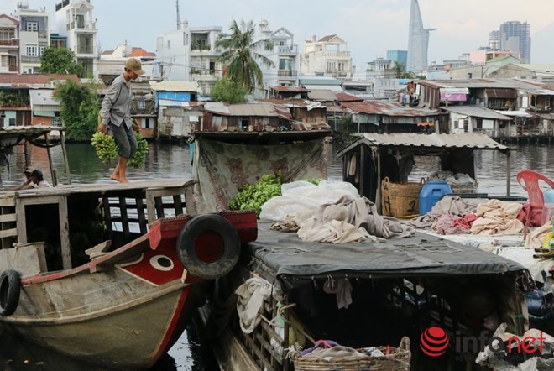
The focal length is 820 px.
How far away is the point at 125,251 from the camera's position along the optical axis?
22.1 ft

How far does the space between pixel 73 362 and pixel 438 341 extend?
12.4 ft

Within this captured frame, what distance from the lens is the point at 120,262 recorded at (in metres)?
6.96

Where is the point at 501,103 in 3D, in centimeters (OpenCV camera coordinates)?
(1460, -532, 5350)

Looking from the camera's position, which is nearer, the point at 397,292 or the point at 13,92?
the point at 397,292

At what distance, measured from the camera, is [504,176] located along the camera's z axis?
31172mm

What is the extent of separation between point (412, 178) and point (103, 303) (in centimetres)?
2237

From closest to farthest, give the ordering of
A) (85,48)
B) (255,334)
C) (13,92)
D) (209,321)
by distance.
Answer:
1. (255,334)
2. (209,321)
3. (13,92)
4. (85,48)

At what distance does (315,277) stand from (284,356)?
0.60 m

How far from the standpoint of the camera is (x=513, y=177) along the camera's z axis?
30.2 metres

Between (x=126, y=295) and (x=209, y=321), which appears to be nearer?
(x=126, y=295)

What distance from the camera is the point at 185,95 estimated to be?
50938 millimetres

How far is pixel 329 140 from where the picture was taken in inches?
1937

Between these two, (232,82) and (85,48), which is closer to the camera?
(232,82)

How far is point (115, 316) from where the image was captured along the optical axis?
7.28 m

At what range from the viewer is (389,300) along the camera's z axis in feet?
28.5

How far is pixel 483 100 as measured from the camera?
174ft

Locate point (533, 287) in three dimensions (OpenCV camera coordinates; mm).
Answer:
(1939, 771, 6223)

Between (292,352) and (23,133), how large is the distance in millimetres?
6018

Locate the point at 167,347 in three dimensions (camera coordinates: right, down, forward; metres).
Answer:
(-1.01, 1.50, 7.61)

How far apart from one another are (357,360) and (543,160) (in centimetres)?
3670

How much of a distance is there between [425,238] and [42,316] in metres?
3.79

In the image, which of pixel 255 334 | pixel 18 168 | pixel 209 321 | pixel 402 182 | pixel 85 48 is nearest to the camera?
pixel 255 334
